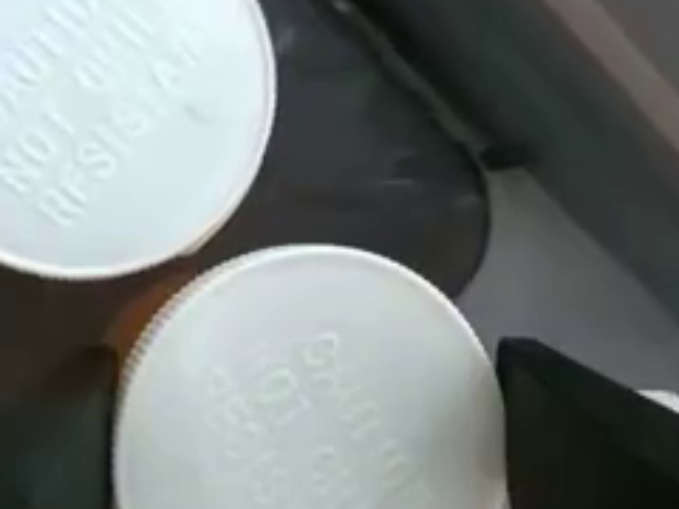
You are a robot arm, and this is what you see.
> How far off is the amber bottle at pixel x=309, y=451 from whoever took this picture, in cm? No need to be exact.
10
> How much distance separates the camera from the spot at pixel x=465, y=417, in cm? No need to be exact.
11
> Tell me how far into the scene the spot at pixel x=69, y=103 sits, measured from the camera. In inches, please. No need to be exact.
4
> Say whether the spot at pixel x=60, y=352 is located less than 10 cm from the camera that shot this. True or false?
False
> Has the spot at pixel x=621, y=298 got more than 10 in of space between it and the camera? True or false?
False
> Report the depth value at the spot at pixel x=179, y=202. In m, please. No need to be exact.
0.10
